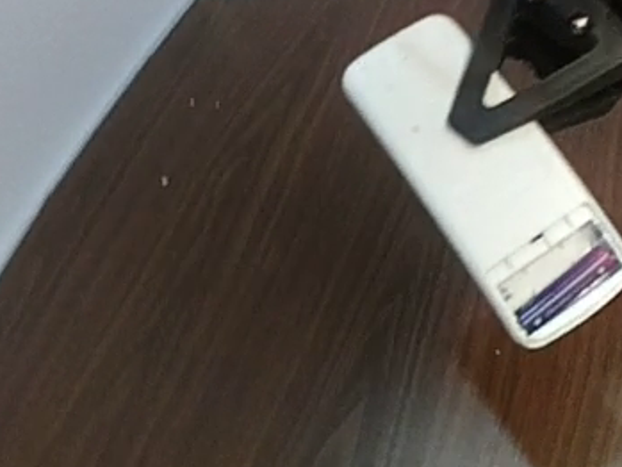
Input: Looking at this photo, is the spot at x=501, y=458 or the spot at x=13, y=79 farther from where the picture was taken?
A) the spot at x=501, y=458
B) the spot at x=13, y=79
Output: B) the spot at x=13, y=79
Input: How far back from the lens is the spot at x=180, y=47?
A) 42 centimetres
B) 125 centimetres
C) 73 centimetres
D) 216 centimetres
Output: C) 73 centimetres
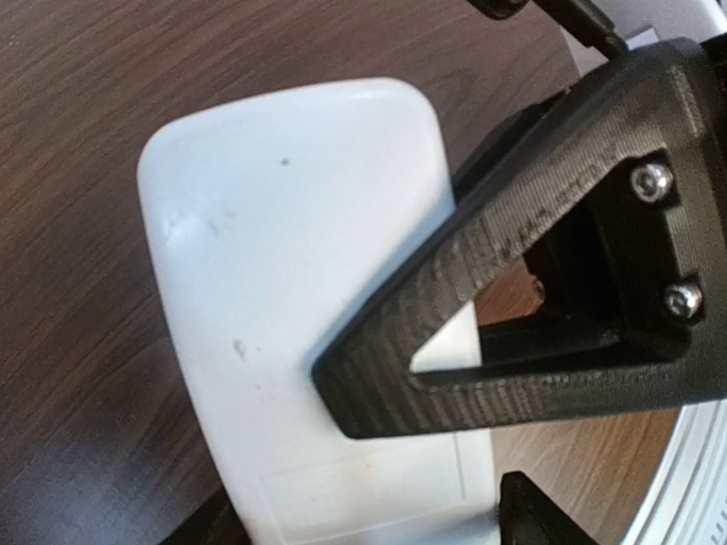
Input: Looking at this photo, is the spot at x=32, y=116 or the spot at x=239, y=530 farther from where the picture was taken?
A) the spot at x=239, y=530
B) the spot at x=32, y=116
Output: B) the spot at x=32, y=116
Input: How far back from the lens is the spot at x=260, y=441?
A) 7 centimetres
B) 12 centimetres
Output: A) 7 centimetres
